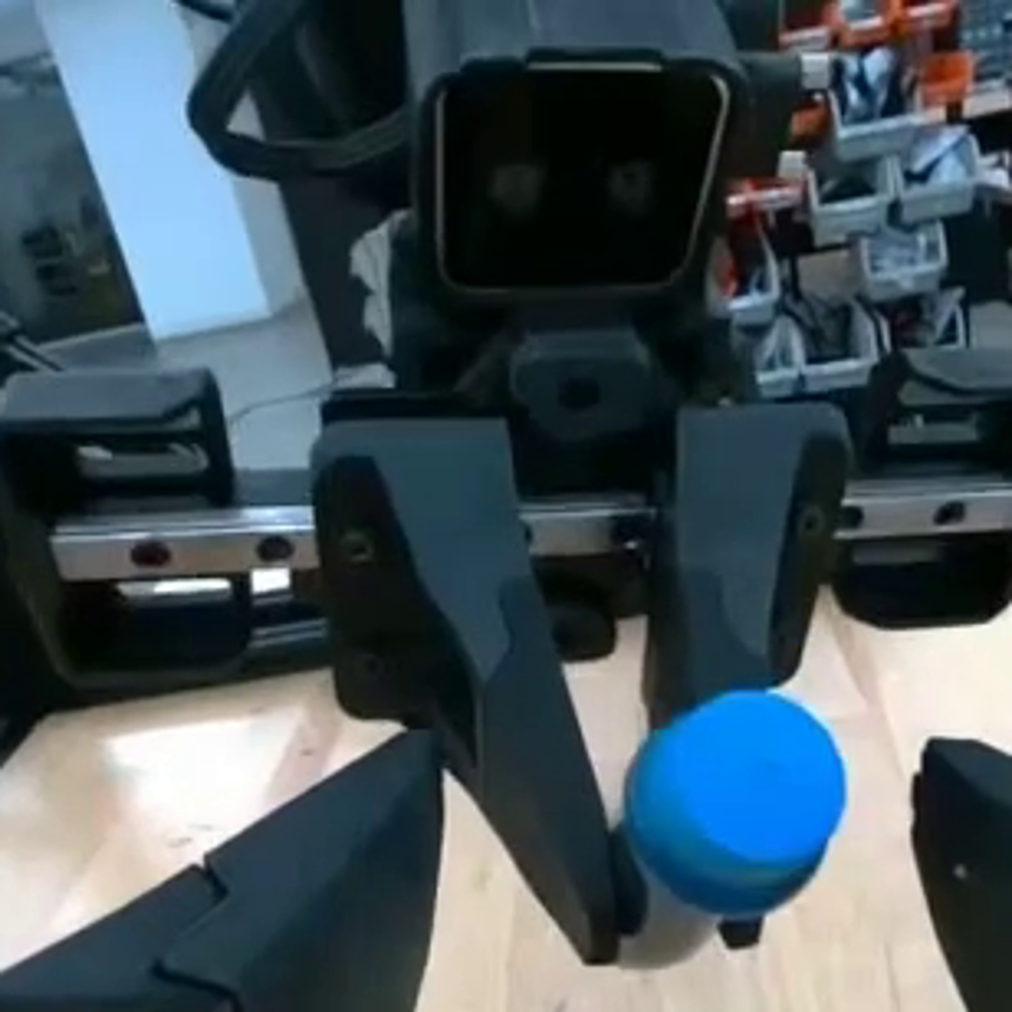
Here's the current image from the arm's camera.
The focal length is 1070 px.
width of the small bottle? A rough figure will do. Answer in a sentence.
The small bottle is approximately 2 cm in width.
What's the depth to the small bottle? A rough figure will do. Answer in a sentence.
The range from the camera to the small bottle is 9 cm.
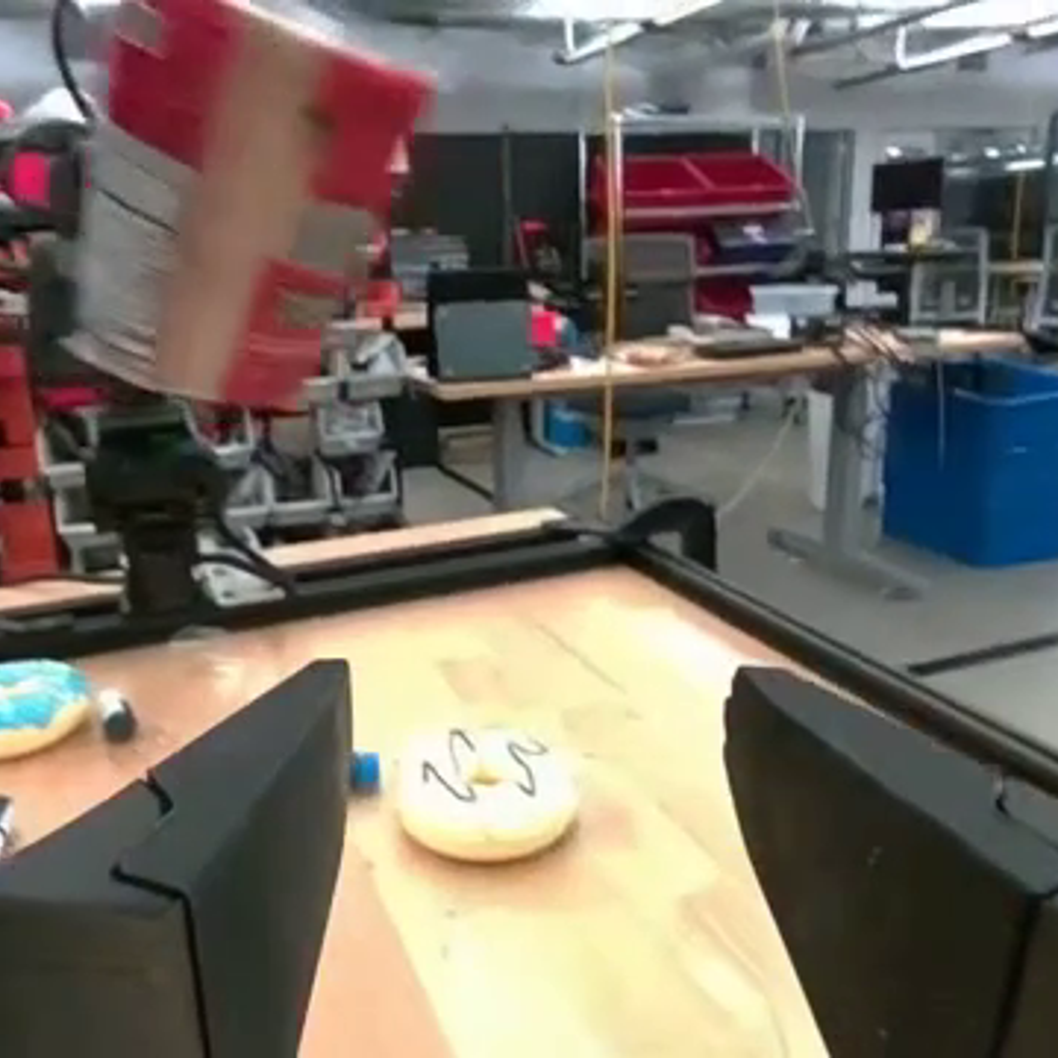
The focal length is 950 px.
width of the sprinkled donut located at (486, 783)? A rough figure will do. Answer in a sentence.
The sprinkled donut located at (486, 783) is approximately 8 cm in width.
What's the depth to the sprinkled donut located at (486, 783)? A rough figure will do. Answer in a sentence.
The range from the camera to the sprinkled donut located at (486, 783) is 43 cm.
